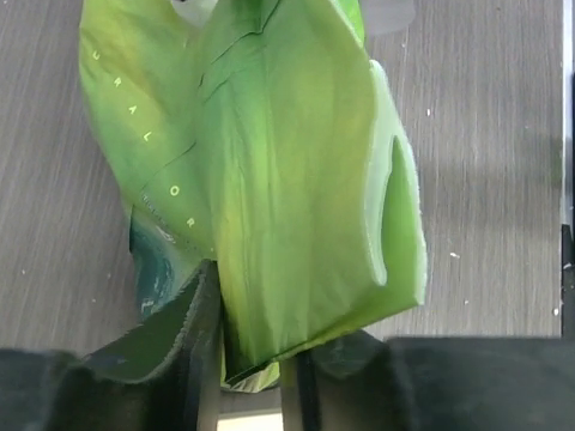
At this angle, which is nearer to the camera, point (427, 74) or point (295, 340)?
point (295, 340)

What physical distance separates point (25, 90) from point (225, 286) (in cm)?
35.1

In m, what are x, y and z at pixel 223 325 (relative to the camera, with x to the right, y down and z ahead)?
(-0.015, 0.026, 0.110)

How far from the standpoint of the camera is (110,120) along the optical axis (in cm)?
18.6

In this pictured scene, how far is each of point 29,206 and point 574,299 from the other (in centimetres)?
45.6

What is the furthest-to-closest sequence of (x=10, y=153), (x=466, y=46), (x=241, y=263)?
(x=466, y=46)
(x=10, y=153)
(x=241, y=263)

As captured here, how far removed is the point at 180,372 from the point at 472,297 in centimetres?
37.7

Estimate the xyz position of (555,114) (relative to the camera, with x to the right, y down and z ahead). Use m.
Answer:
(0.249, -0.094, 0.449)

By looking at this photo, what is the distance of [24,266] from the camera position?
345 millimetres

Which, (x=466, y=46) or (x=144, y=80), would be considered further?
(x=466, y=46)

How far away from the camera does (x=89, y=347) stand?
0.340 meters

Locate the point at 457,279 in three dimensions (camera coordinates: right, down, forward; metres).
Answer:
(0.140, 0.053, 0.398)

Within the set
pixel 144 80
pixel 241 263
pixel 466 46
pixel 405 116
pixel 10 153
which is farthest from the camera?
pixel 466 46

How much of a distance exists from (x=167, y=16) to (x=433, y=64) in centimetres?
33.2

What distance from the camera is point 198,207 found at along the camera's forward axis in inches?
6.71

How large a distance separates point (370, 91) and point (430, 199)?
1.126 ft

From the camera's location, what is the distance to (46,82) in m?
0.378

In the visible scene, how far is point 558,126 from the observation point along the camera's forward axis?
44.7 cm

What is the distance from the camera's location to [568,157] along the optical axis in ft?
1.448

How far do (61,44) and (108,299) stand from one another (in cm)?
22.0

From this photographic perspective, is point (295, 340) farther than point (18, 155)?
No

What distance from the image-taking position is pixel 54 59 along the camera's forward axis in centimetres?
38.4

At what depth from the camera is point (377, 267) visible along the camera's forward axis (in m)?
0.078
